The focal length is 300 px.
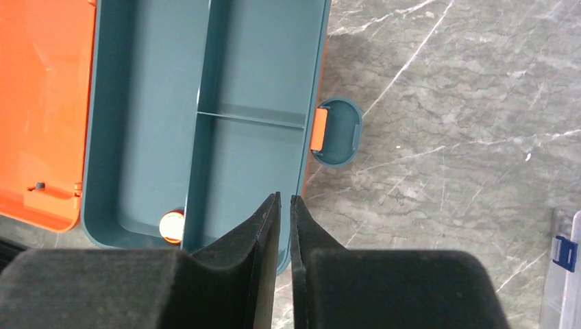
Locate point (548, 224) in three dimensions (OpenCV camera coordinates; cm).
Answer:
(25.9, 6.3, 30.2)

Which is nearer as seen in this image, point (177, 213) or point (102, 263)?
point (102, 263)

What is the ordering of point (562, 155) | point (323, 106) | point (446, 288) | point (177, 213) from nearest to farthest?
point (446, 288), point (323, 106), point (177, 213), point (562, 155)

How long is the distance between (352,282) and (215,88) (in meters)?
0.212

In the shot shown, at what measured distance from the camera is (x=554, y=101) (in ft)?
0.958

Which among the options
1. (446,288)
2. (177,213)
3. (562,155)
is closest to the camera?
(446,288)

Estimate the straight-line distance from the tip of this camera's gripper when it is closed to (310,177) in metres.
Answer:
0.176

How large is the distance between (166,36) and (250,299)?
0.220 metres

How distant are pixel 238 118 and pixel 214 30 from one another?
2.48 inches

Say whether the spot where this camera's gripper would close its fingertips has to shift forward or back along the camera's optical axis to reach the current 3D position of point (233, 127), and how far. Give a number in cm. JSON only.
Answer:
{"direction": "forward", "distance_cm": 7.3}

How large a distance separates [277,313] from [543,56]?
1.274 feet

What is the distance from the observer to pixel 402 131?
1.017 feet

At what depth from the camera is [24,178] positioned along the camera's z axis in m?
0.270

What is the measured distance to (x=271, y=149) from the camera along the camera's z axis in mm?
221

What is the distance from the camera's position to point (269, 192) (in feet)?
0.738

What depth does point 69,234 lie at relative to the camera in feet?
1.188

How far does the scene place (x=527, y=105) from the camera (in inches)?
11.61

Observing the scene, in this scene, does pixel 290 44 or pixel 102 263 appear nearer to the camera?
pixel 102 263

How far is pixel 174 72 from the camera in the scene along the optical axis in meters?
0.223

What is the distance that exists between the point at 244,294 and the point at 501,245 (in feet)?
1.132

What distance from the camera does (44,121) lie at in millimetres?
258

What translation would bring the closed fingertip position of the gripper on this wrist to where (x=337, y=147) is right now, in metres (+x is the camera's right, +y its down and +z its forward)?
(0.035, -0.030, 0.060)

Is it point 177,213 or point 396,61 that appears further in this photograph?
point 396,61

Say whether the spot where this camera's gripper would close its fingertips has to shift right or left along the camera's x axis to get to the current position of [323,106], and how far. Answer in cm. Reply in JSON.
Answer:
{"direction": "right", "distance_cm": 2.4}

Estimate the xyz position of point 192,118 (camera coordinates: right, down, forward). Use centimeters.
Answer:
(-7.8, -3.3, 22.4)

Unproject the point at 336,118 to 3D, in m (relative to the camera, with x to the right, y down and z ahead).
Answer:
(0.028, -0.031, 0.207)

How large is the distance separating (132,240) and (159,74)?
0.128 meters
